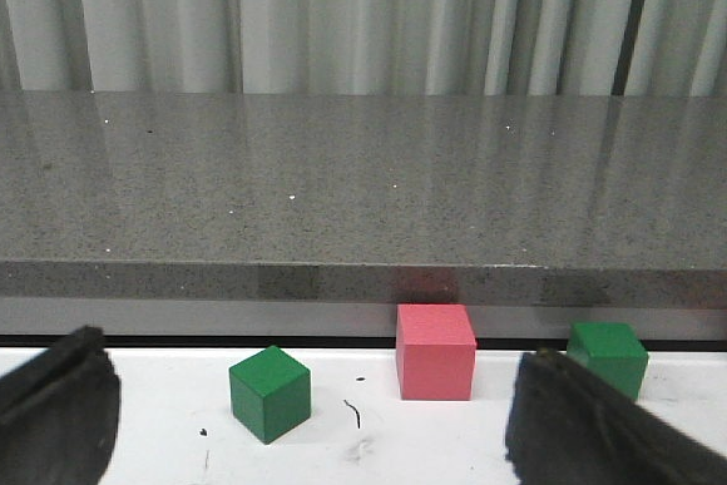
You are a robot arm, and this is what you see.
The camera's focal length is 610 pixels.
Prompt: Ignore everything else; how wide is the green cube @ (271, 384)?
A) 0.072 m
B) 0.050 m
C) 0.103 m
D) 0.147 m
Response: A) 0.072 m

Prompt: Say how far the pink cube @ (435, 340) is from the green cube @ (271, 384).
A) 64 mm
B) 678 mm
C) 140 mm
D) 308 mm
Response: C) 140 mm

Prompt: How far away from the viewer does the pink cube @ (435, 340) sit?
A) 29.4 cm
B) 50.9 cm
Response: B) 50.9 cm

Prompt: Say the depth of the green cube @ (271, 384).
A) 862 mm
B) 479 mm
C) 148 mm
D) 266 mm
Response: B) 479 mm

